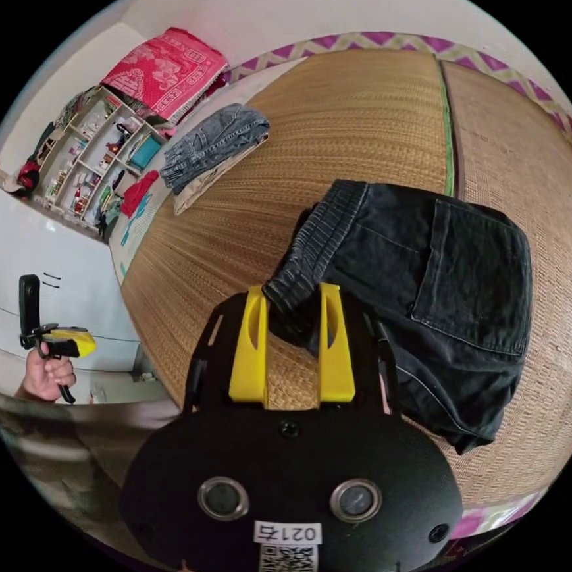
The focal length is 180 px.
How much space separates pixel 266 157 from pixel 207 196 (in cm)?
22.2

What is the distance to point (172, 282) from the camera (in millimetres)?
478

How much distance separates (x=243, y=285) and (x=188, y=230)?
0.315 meters

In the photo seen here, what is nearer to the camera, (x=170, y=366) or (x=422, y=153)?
(x=422, y=153)

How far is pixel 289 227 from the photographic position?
1.137 feet

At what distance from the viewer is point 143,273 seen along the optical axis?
595 millimetres

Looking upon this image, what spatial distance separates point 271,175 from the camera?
16.27 inches

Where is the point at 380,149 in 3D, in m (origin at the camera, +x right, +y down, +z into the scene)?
(0.202, -0.297, 0.306)

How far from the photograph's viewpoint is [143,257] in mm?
640

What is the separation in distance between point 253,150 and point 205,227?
0.949 feet

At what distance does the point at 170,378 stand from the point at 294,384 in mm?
332

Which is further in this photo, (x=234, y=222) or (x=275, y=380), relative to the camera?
(x=234, y=222)

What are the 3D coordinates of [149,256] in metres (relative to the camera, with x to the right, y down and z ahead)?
(-0.527, -0.113, 0.605)

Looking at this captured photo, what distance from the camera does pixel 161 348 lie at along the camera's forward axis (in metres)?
0.423

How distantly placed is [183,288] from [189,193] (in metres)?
0.333

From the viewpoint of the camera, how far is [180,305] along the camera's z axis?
433mm

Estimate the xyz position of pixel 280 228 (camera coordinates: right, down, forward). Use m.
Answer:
(-0.012, -0.112, 0.355)

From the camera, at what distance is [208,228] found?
1.520 ft

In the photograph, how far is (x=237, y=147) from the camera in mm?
462

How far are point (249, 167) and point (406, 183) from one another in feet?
1.345
